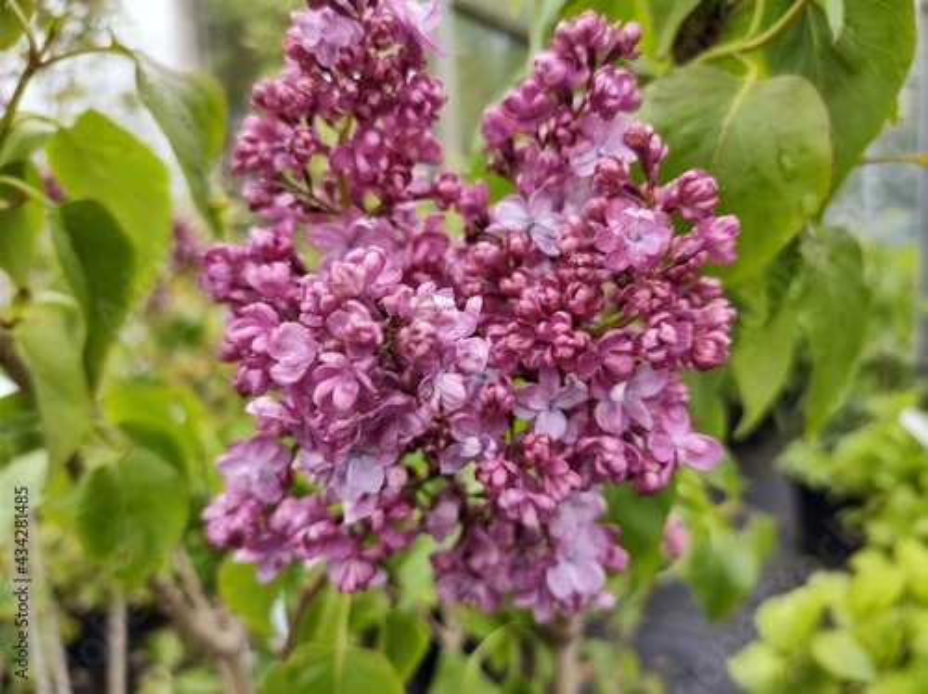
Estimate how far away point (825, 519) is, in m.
1.693
